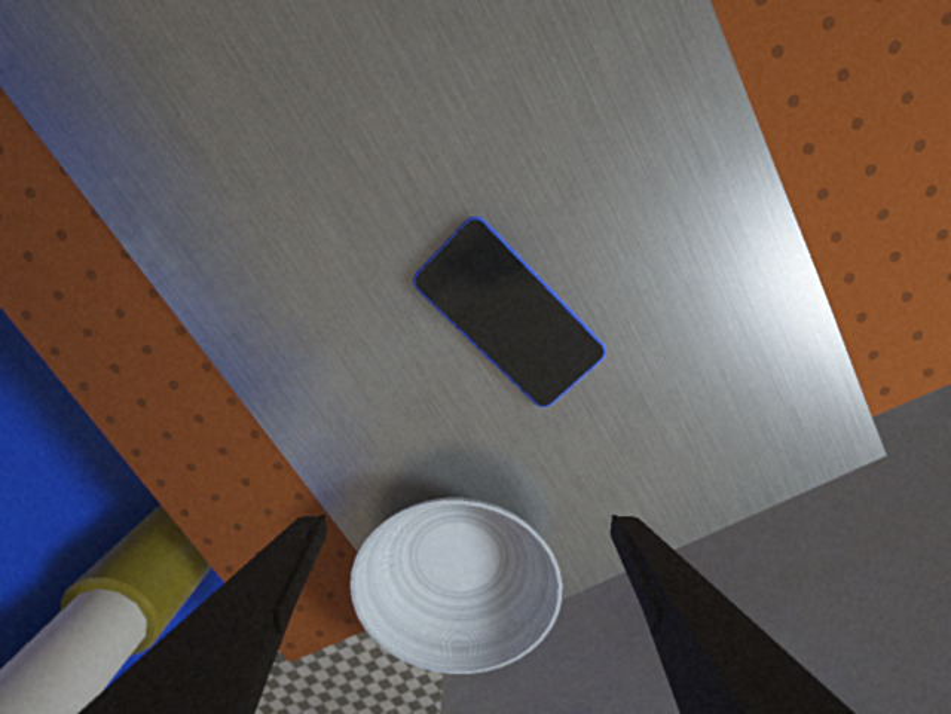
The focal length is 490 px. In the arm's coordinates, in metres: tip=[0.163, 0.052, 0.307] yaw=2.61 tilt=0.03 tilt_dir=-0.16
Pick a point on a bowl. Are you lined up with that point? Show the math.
Bowl: pixel (456, 586)
Going straight down, the gripper lands at: (479, 316)
Error right in the image ≈ -0.018 m
Error up in the image ≈ -0.251 m
Image right, in the arm's axes = (cos(yaw), sin(yaw)) = (cos(2.61), sin(2.61)) = (-0.862, 0.507)
Image up, in the arm's axes = (-sin(yaw), cos(yaw)) = (-0.507, -0.862)
Move = error right × image right + error up × image up = -0.018 × (-0.862, 0.507) + (-0.251) × (-0.507, -0.862) = (0.143, 0.207) m
Goal = tip + move = (0.163, 0.052) + (0.143, 0.207) = (0.306, 0.259) m
Length of the move = √(0.143² + 0.207²) = 0.252 m
Lined up (within 0.02 m)? 0.252 ≥ 0.02, so no
